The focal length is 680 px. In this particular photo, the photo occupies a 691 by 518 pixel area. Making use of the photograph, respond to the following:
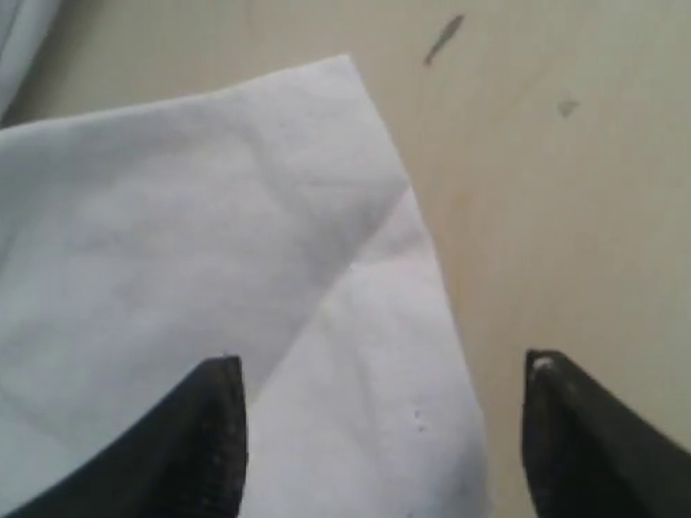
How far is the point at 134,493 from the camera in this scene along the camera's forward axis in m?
0.078

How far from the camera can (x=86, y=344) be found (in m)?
0.162

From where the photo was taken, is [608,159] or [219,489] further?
[608,159]

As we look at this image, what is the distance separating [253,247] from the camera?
153mm

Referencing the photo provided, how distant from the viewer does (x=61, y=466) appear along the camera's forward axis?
17.5 centimetres

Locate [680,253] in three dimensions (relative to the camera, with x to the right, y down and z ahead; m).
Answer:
(0.076, -0.001, 0.153)

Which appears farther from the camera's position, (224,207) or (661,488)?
(224,207)

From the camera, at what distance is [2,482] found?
0.588 ft

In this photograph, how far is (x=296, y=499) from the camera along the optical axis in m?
0.149

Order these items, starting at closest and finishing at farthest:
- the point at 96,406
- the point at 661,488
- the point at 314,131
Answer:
1. the point at 661,488
2. the point at 314,131
3. the point at 96,406

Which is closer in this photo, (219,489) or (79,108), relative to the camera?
(219,489)

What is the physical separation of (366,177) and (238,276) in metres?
0.038

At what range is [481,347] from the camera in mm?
160

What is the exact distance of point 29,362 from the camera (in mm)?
164

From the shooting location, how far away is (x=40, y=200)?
0.159 metres

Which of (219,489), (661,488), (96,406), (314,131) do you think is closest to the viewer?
(661,488)

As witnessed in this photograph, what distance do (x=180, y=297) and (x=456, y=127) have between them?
74mm

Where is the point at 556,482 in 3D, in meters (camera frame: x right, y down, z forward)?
(0.031, 0.033, 0.102)

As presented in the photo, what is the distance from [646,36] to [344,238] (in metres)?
0.080

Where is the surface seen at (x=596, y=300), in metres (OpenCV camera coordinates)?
(0.058, 0.010, 0.156)

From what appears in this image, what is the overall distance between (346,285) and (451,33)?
2.42 inches

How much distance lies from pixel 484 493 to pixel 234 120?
0.313 ft

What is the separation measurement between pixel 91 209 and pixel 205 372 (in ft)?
0.218
